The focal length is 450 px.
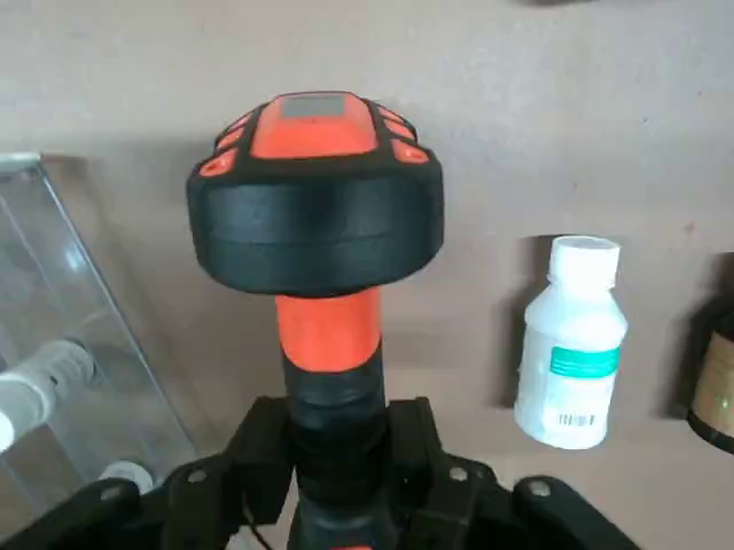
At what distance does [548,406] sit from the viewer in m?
0.213

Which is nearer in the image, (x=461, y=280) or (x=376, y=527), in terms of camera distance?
(x=376, y=527)

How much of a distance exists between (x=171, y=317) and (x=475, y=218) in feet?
0.556

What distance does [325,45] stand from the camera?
0.196 meters

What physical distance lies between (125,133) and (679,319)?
0.989 feet

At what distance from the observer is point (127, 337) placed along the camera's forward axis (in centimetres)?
24.3

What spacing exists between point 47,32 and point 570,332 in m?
0.269

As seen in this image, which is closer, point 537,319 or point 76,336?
point 537,319

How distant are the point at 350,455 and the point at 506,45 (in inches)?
7.21

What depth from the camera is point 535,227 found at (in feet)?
0.734

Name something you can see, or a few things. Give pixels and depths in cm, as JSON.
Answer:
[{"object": "barcode scanner", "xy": [315, 196], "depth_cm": 8.0}, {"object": "white bottle", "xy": [570, 344], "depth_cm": 20.1}, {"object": "brown bottle", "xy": [716, 389], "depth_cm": 22.6}]

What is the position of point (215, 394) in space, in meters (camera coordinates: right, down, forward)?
(-0.090, 0.067, 0.256)

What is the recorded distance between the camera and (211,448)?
267mm

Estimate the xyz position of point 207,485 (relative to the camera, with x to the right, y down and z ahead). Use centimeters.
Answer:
(-3.6, 4.5, 9.6)

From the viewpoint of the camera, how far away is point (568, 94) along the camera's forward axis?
0.203 m

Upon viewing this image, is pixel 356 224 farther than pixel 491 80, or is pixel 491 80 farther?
pixel 491 80

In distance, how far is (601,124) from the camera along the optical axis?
0.208 metres

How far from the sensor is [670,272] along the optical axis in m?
0.232
